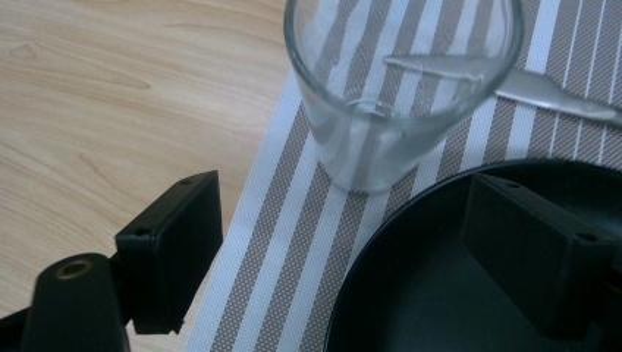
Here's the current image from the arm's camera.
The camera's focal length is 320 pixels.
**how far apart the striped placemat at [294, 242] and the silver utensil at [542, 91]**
0.169 m

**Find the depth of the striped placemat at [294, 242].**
0.181 m

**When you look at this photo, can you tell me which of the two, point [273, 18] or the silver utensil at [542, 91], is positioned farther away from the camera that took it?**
point [273, 18]

